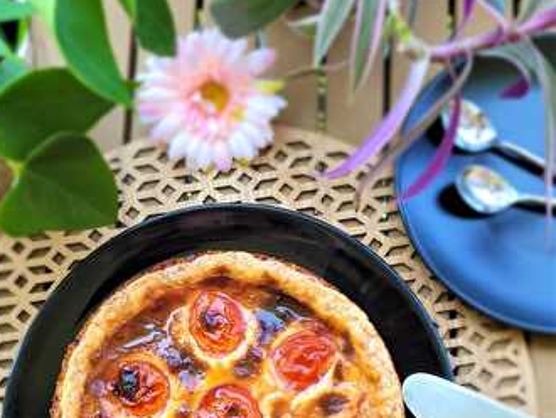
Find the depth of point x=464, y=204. 1033 mm
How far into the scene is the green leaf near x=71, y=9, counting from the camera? 806 mm
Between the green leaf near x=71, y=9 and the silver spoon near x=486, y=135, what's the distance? 340 mm
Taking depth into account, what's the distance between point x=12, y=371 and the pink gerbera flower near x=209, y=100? 237 mm
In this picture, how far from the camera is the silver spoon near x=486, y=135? 1039 mm
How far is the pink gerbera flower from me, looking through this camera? 871 mm
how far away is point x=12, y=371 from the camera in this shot 1003 mm
